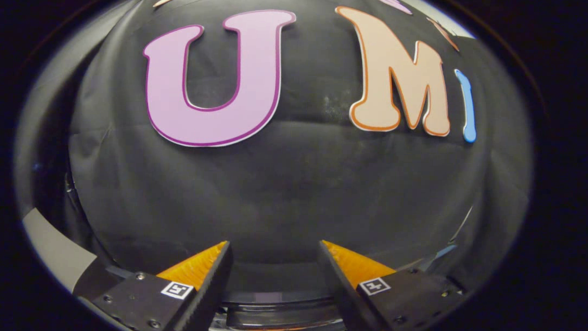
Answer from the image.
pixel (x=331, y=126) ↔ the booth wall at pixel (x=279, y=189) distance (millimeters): 151
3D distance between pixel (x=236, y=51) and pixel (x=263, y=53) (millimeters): 49
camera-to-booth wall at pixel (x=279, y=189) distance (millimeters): 306
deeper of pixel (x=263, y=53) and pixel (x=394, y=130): pixel (x=394, y=130)
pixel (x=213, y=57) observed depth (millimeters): 225
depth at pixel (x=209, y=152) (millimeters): 276
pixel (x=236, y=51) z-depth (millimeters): 225
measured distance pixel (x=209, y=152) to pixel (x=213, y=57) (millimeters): 196
